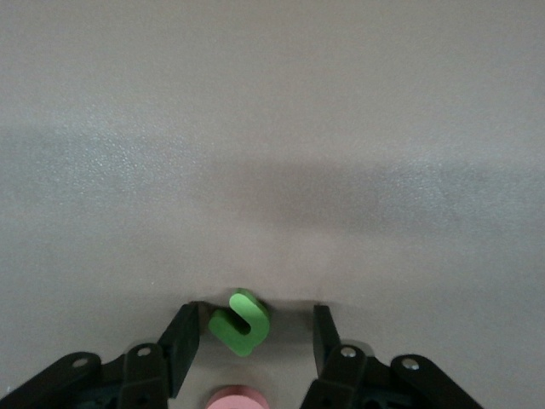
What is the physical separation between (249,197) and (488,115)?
0.115 meters

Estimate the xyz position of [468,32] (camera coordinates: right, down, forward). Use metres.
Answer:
(0.086, -0.078, 0.146)

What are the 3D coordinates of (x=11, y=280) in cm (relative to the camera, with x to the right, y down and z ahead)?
(-12.5, 3.4, 15.5)

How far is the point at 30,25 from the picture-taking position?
0.144 metres

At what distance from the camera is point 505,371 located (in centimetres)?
16.1

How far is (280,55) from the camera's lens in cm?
14.6

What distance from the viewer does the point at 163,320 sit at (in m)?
0.157

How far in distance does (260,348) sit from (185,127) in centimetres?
11.0

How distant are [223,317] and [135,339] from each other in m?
0.046

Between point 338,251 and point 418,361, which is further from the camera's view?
point 338,251

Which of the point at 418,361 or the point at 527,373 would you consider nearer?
the point at 418,361

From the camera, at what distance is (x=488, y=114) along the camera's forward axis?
0.490 ft

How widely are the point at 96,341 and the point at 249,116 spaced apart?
0.425 ft

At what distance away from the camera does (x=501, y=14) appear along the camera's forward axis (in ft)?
0.477

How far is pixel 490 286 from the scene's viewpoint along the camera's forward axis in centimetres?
15.7

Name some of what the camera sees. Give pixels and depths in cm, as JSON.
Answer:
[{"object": "green letter", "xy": [240, 320], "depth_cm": 15.7}]

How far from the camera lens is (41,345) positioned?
15.8 cm
